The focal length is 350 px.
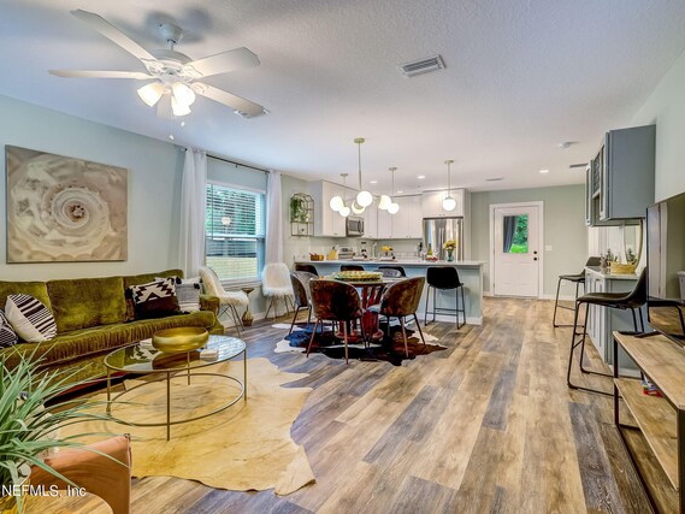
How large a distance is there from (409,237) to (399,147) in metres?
4.07

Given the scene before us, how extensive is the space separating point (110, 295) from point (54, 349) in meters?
0.95

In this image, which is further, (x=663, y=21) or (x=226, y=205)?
(x=226, y=205)

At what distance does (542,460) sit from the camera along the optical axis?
6.37 feet

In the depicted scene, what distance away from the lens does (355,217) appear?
7899 millimetres

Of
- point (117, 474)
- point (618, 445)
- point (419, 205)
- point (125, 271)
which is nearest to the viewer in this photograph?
point (117, 474)

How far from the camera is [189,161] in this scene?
453 cm

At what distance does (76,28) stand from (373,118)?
7.99ft

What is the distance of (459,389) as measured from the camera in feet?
9.54

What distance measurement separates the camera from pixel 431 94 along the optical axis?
10.00 feet

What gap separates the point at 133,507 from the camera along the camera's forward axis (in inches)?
62.3

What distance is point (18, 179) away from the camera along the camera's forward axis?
125 inches

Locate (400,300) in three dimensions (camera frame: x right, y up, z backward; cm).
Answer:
(61, -46, -373)

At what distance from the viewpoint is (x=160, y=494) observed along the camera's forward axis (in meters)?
1.68

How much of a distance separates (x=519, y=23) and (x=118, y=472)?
2.87 metres

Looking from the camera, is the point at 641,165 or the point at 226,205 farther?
the point at 226,205

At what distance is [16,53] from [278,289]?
12.8 feet

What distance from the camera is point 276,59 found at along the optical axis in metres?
2.48

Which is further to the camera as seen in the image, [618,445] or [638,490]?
[618,445]

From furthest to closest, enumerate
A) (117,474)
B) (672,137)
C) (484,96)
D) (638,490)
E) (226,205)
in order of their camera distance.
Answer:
(226,205) → (484,96) → (672,137) → (638,490) → (117,474)

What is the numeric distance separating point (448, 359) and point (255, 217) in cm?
378

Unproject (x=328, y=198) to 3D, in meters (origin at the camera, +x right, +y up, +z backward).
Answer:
(-0.29, 1.16, -6.96)

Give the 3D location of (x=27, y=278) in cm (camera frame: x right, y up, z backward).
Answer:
(-295, -20, -327)
